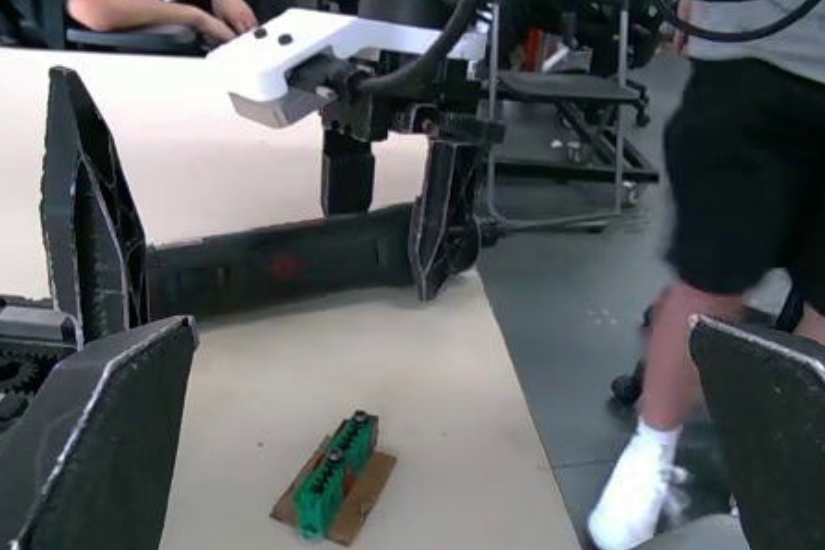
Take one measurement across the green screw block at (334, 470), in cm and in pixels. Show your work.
Physical size ≈ 4.5 cm
Opposite edges: (301, 530), (368, 413)
Apparent size = √((368 − 301)² + (530 − 413)²) = 135 px
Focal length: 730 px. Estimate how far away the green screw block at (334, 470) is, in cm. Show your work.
Depth = focal length × physical size / apparent size = 730 × 4.5 / 135 = 24.3 cm
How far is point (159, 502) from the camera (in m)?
0.088
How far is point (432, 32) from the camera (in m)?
0.302
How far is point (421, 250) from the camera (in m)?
0.333
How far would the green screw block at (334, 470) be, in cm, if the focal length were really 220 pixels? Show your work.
Depth = focal length × physical size / apparent size = 220 × 4.5 / 135 = 7.3 cm
